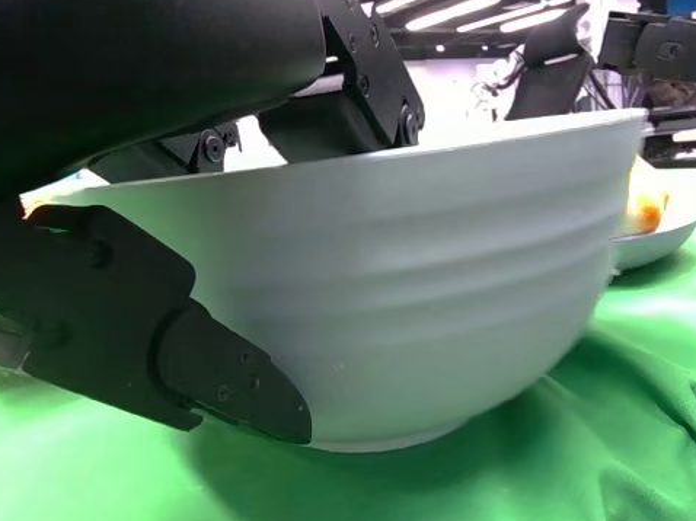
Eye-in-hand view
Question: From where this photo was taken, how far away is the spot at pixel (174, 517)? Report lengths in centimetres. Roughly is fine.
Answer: 17 centimetres

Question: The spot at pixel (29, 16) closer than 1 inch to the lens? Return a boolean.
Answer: false

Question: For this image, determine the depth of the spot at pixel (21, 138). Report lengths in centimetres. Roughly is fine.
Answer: 7 centimetres

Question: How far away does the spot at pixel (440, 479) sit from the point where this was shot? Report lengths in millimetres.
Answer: 167 millimetres

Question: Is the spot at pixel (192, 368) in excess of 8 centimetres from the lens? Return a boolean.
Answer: true

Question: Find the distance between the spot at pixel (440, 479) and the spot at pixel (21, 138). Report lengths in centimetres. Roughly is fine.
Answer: 14 centimetres

